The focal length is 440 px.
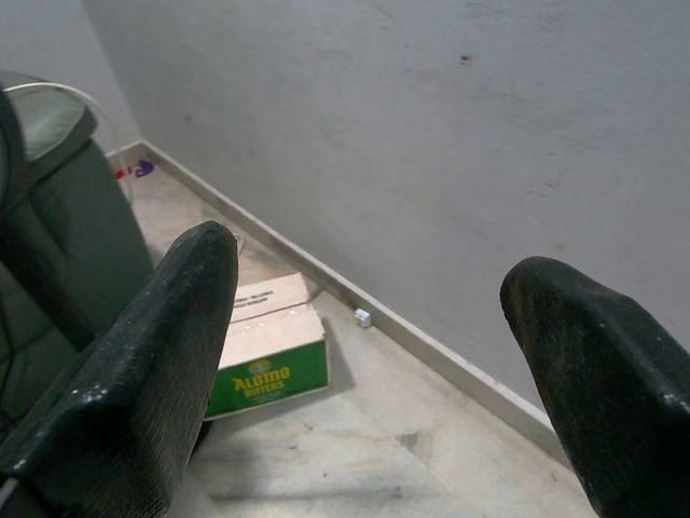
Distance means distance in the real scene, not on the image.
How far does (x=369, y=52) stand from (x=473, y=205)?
10.42 inches

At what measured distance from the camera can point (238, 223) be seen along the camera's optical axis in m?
1.32

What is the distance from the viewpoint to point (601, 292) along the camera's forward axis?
0.07m

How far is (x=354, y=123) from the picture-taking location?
726mm

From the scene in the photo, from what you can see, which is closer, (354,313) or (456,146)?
(456,146)

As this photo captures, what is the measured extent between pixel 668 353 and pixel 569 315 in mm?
16

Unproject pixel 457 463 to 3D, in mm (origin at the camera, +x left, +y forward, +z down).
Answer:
(-204, 806, 385)

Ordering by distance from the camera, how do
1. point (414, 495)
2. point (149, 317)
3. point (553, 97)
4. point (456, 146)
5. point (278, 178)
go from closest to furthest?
point (149, 317) < point (553, 97) < point (456, 146) < point (414, 495) < point (278, 178)

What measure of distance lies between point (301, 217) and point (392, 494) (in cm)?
61.1

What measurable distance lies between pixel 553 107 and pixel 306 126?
0.47m

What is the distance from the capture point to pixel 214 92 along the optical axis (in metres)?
1.02

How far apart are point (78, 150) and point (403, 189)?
59.8 centimetres

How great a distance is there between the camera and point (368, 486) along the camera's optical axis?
79.8cm

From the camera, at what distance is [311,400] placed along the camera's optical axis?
0.92 meters

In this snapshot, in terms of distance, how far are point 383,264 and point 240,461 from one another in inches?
18.83

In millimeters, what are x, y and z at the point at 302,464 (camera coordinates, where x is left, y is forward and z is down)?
(86, 837, 402)

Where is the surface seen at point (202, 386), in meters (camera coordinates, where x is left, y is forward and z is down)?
(0.026, 0.078, 0.024)

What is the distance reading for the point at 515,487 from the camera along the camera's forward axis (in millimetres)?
771

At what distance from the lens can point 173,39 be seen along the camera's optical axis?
1031 millimetres

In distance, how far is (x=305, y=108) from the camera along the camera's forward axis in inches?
31.54

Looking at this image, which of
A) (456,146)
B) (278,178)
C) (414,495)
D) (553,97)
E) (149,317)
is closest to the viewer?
(149,317)

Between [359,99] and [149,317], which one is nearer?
[149,317]

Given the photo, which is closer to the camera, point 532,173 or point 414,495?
point 532,173
